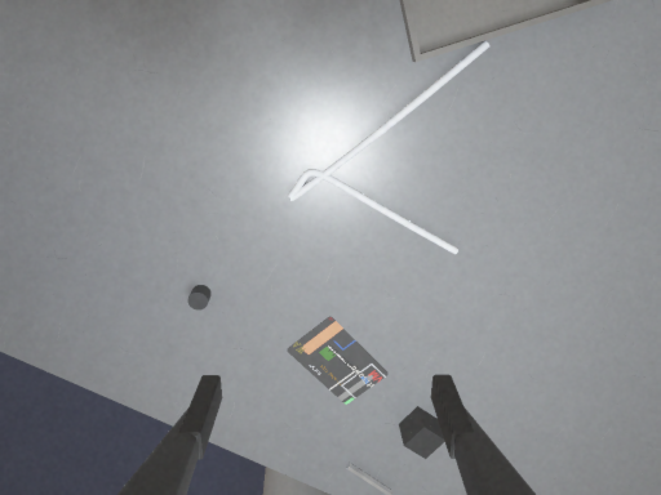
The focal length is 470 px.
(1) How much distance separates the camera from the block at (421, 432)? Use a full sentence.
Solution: In this image, the depth of the block at (421, 432) is roughly 44.3 cm.
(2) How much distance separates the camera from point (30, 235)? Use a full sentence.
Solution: In this image, the depth of point (30, 235) is roughly 38.2 cm.
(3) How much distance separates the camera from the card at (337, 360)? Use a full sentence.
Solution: In this image, the depth of the card at (337, 360) is roughly 44.1 cm.
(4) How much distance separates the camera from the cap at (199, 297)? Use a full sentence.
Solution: In this image, the depth of the cap at (199, 297) is roughly 39.4 cm.
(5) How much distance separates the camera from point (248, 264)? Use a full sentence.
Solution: In this image, the depth of point (248, 264) is roughly 40.1 cm.
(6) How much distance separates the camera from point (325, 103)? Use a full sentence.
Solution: In this image, the depth of point (325, 103) is roughly 35.4 cm.
